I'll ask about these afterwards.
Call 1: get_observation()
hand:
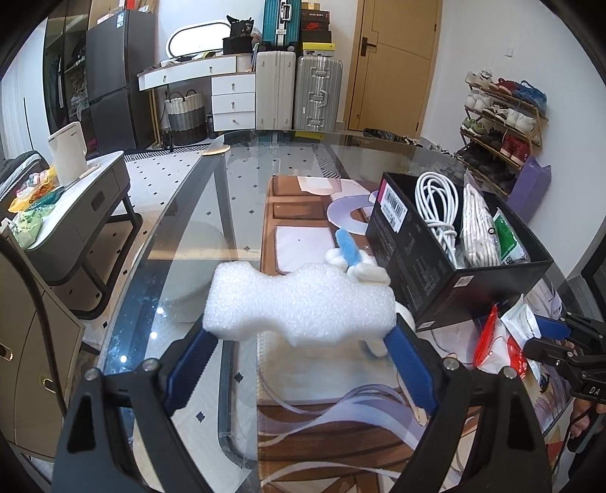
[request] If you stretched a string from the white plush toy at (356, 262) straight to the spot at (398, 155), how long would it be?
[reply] Somewhere around 444 mm.
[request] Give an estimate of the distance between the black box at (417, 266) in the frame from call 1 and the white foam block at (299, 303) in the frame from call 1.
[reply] Around 91 mm.
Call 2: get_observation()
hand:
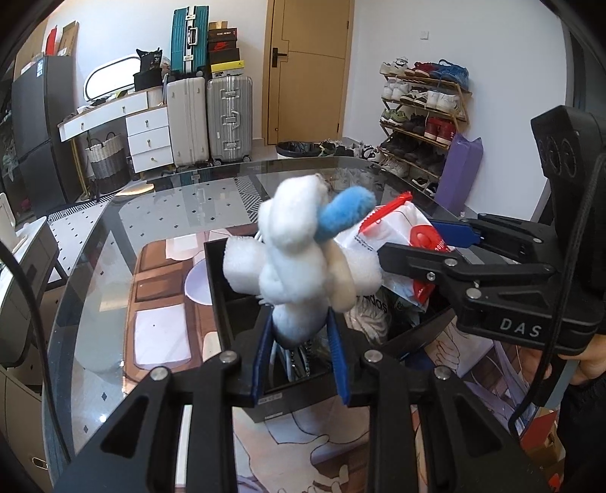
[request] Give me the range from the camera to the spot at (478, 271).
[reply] 87 mm from the camera.
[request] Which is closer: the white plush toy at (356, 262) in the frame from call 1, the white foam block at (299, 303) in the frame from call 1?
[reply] The white foam block, I think.
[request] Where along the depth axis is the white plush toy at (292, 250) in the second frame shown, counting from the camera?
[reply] Roughly 87 mm.
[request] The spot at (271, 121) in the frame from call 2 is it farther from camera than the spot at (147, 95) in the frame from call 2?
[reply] Yes.
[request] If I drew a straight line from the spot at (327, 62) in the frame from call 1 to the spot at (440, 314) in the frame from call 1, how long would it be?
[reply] My estimate is 1840 mm.
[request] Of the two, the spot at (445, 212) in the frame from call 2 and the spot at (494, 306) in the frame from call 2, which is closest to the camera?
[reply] The spot at (494, 306) in the frame from call 2.
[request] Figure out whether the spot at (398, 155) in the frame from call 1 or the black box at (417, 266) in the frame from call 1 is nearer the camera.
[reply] The black box at (417, 266) in the frame from call 1, by the look of it.
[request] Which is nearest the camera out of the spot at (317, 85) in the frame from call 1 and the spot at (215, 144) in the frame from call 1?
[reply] The spot at (215, 144) in the frame from call 1, I think.
